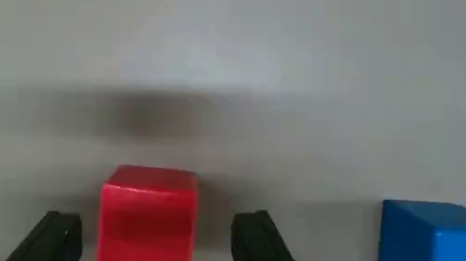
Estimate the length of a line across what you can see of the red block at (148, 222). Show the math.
Actual size ≈ 4.6 cm
Endpoints: (99, 218), (195, 227)
Apparent size = sqrt((195 - 99)^2 + (227 - 218)^2) = 96 px
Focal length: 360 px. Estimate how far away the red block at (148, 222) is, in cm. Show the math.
Distance from the camera = focal length * actual size / apparent size = 360 * 4.6 / 96 = 17.2 cm
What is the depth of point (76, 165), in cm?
22.6
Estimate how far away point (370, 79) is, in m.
0.22
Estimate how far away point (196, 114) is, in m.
0.23
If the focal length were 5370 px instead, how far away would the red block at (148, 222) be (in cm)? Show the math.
Distance from the camera = focal length * actual size / apparent size = 5370 * 4.6 / 96 = 257.3 cm
